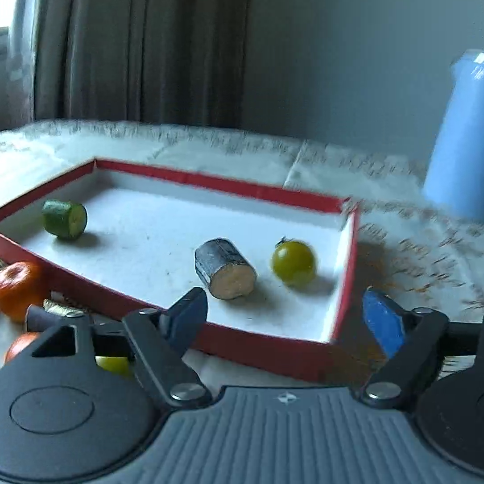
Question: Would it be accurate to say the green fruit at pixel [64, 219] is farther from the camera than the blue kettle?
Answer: No.

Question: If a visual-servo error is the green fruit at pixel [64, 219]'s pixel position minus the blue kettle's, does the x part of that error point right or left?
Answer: Left.

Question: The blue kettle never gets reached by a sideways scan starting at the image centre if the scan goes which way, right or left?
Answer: Left.

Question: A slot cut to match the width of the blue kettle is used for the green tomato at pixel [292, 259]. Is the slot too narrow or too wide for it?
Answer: Too wide.

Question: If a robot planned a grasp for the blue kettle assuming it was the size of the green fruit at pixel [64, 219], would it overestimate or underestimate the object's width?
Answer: Underestimate.

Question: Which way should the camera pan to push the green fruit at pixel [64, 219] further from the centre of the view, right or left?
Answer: Right.

